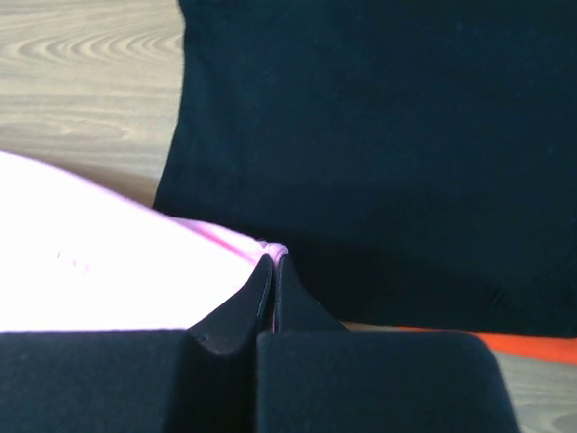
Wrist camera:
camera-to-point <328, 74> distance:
24.7 centimeters.
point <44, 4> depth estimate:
36.5 centimeters.
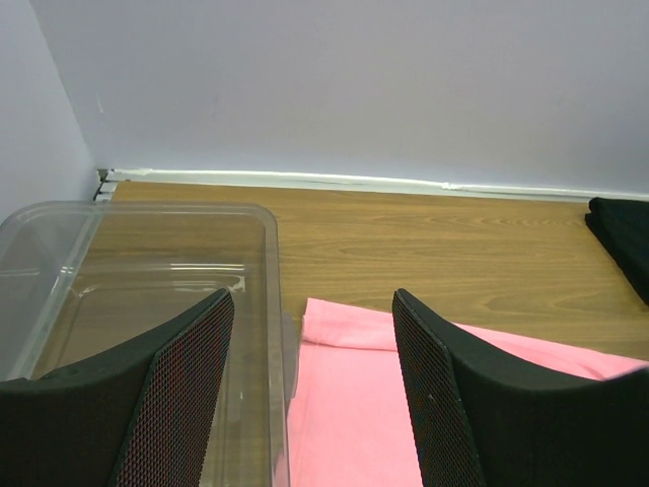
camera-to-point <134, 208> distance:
48.9 centimeters.
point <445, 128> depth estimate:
66.7 centimeters.
